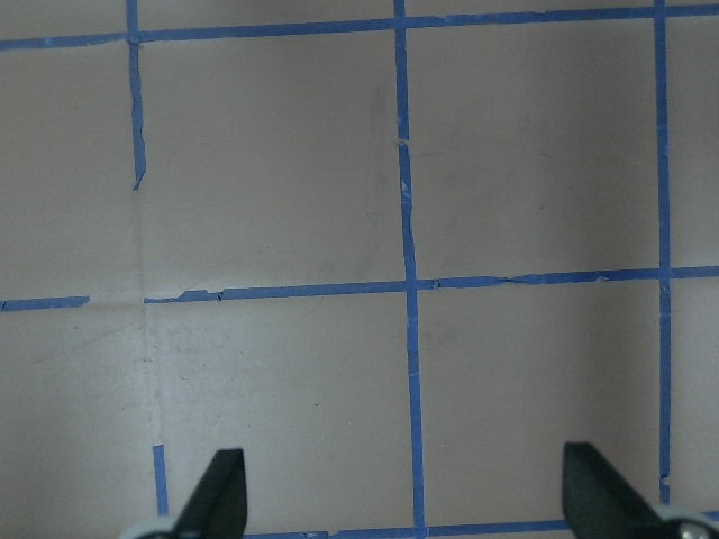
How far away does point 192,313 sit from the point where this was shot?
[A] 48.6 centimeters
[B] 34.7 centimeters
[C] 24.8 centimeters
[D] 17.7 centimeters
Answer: A
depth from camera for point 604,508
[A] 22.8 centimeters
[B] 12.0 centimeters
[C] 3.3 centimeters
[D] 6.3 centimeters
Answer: B
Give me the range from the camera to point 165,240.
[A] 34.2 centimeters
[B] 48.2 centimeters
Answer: B
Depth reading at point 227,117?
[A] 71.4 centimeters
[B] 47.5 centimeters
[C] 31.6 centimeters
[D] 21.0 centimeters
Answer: B
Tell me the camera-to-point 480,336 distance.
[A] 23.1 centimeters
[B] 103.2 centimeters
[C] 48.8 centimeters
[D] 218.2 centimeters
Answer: C
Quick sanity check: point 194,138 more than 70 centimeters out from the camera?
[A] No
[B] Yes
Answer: A
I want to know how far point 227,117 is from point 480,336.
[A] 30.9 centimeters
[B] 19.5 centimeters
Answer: A
